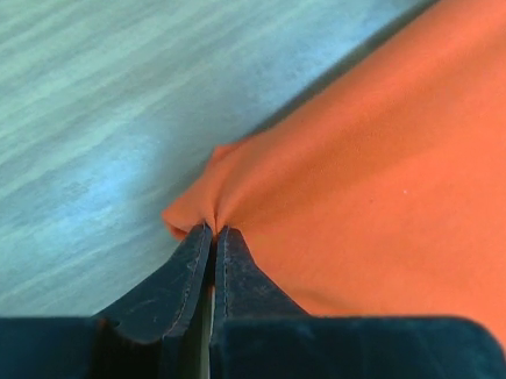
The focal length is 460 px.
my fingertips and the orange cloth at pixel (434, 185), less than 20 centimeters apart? Yes
